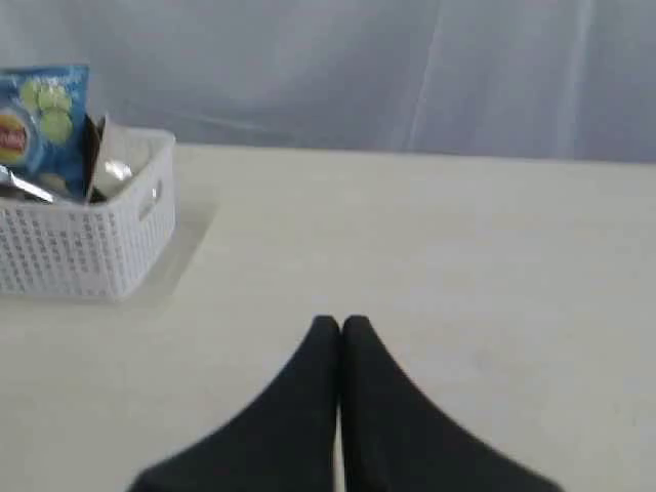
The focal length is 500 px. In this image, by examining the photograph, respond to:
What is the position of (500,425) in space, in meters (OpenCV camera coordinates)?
(0.110, 0.126, 0.322)

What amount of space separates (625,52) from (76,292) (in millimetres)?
817

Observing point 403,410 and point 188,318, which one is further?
point 188,318

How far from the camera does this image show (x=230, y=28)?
0.784 m

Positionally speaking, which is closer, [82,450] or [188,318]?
[82,450]

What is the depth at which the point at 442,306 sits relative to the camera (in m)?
0.418

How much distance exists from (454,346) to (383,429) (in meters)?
0.328

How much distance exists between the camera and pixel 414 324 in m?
0.399

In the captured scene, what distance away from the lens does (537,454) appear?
30.6 cm

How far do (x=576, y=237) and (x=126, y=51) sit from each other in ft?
2.296

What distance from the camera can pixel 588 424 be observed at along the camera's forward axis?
325 mm

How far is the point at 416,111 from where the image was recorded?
0.848 meters

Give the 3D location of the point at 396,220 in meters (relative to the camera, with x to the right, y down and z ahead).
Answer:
(0.073, -0.005, 0.536)

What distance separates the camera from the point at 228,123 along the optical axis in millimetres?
856

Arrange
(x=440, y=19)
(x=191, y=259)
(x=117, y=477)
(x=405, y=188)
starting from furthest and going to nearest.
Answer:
(x=440, y=19) > (x=405, y=188) > (x=191, y=259) > (x=117, y=477)

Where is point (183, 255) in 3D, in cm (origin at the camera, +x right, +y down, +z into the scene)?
(-13.3, 2.8, 46.9)

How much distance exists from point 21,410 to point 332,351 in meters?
0.310

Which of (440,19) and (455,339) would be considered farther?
(440,19)

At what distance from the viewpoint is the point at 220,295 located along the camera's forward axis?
423 millimetres

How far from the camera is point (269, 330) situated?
0.389m

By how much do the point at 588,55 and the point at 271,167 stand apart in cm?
53.1

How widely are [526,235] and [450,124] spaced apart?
1.287 feet

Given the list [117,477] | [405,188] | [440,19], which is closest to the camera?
[117,477]
